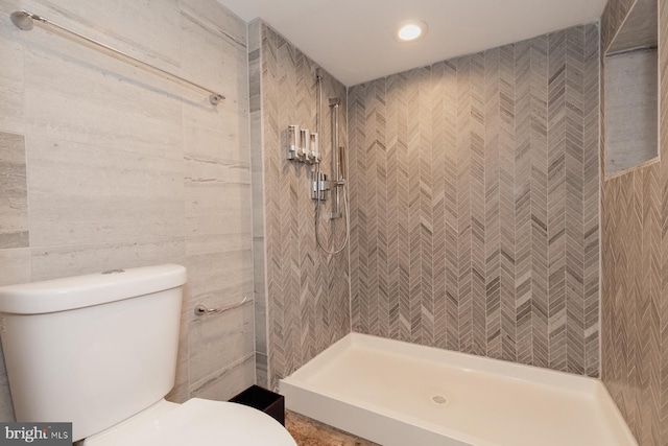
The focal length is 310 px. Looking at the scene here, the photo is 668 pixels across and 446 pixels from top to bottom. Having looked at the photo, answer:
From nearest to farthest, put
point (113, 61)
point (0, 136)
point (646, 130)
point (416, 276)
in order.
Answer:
1. point (0, 136)
2. point (113, 61)
3. point (646, 130)
4. point (416, 276)

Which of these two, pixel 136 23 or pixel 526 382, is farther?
pixel 526 382

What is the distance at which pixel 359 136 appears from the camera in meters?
2.23

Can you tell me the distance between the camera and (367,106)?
2193 millimetres

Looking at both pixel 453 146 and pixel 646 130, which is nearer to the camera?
pixel 646 130

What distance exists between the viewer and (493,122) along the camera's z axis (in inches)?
71.3

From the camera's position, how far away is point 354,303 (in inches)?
90.7

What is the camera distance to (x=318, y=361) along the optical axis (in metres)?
1.89

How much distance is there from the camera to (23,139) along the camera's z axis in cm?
85

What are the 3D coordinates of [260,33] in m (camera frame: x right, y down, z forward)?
(-0.36, -0.92, 1.52)

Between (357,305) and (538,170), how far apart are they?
4.67ft

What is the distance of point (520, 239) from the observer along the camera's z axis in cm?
176

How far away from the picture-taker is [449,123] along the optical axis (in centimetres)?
192

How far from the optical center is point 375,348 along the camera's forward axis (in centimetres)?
219

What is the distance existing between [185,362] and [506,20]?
2.18 meters

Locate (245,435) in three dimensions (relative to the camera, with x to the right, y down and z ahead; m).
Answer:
(-0.24, 0.57, 0.83)

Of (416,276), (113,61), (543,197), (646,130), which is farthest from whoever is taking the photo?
(416,276)

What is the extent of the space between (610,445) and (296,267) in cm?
156

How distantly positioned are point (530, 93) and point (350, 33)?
1.04 m

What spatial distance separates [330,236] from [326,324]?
1.86 feet

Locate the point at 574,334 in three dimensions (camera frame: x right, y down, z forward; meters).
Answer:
(1.28, 0.60, 1.66)

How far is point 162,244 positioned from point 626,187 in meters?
1.84

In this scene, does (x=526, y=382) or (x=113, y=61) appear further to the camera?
(x=526, y=382)
